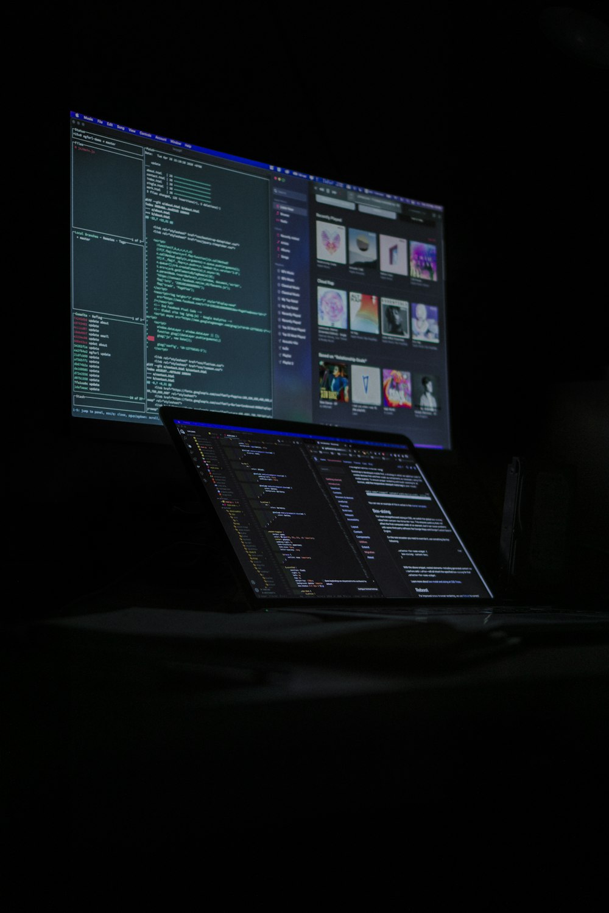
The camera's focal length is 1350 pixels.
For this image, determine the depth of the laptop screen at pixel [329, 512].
1.38m

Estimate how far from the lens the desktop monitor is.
1.60m

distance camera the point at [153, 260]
1.53m

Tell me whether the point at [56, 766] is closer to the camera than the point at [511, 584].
yes

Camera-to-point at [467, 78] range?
1.99m

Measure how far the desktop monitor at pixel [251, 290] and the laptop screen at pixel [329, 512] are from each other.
0.35m

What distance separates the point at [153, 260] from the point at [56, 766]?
0.75m

